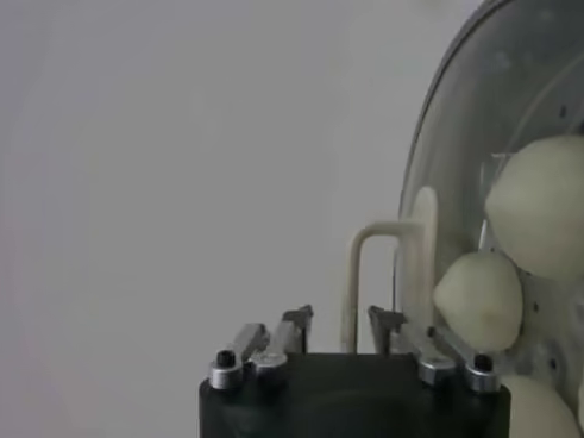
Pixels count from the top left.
Is the camera closer to the surface at (572, 281) than to the surface at (572, 261)? Write 1 for yes and 0 for no.
0
What's the camera depth reading for the surface at (174, 31)? Answer in centimetres. Leave out the unit.
50.4
Distance of the surface at (133, 343) from the lens? Answer in centimetres. Leave out the unit.
53.3
What's the depth of the surface at (219, 246) in this frame? Answer in centimetres. Leave out the unit.
52.1
If you measured straight from the surface at (133, 343) to the surface at (401, 29) with a ruler, what would you get? Answer in centimetres. Leave out the unit.
53.7
